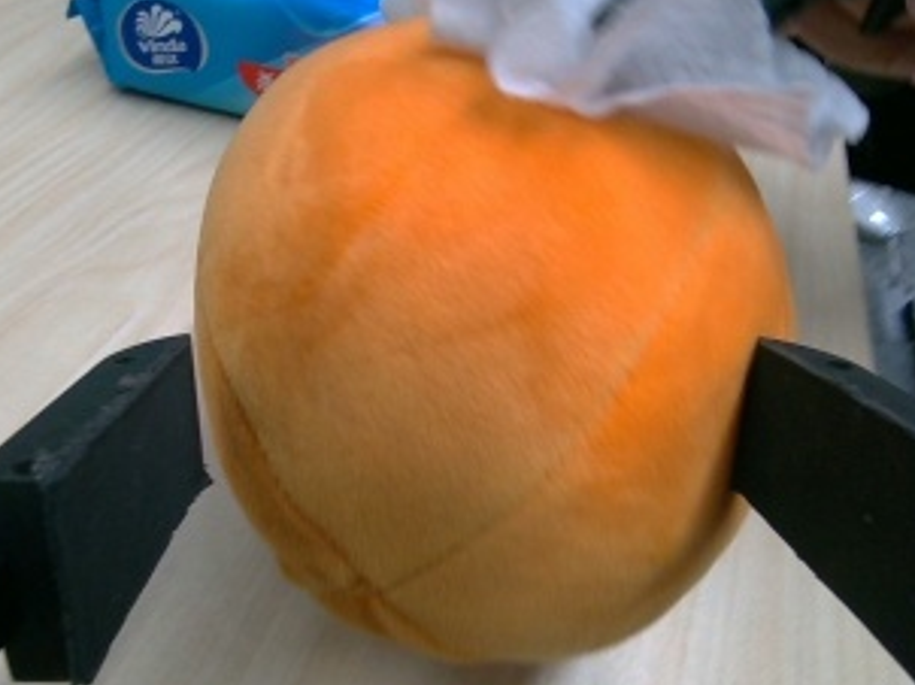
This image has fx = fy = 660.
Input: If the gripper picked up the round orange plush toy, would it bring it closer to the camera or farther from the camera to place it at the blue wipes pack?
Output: farther
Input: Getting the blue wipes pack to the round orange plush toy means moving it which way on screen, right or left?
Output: right
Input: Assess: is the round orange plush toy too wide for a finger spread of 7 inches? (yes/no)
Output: No
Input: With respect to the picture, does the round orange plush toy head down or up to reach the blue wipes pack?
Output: up
